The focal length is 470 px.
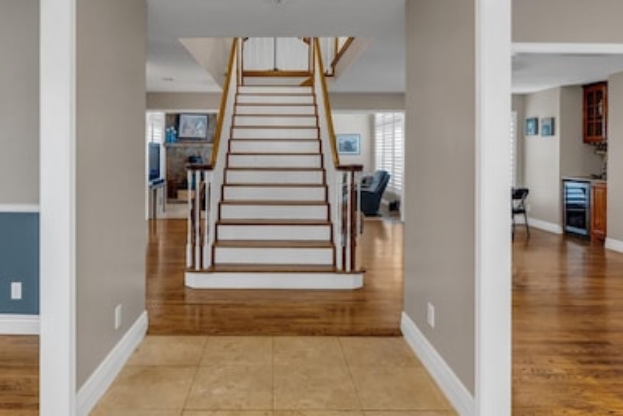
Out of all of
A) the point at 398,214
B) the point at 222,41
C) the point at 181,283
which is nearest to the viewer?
the point at 181,283

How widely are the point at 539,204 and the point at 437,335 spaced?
20.6ft

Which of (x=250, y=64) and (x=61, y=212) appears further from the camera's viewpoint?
(x=250, y=64)

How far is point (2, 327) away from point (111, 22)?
2.22 m

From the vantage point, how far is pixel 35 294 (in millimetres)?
3133

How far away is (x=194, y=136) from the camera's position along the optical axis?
11.7 metres

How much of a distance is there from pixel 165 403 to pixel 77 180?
3.87 ft

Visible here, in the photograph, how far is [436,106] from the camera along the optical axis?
2.63 meters

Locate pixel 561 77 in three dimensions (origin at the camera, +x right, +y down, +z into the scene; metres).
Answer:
(3.42, -1.82, 6.71)

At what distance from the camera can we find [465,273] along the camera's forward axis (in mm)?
2323

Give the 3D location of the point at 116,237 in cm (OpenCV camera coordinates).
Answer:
(-111, 16, 262)

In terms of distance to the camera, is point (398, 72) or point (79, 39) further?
point (398, 72)

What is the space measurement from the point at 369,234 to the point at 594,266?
2.87m

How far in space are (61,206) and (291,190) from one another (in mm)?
3452

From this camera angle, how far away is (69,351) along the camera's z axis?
203cm

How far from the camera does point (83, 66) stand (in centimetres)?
209

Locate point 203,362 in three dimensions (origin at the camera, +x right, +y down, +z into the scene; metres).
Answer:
(-0.65, 0.91, 2.82)

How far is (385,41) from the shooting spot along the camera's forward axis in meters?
4.39

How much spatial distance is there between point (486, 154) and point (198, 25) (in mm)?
2634

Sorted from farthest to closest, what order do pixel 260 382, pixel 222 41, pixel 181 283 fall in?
pixel 222 41
pixel 181 283
pixel 260 382

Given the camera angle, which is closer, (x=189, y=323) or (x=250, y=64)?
(x=189, y=323)

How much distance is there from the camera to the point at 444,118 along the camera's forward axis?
2.52m

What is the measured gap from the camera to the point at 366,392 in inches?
101
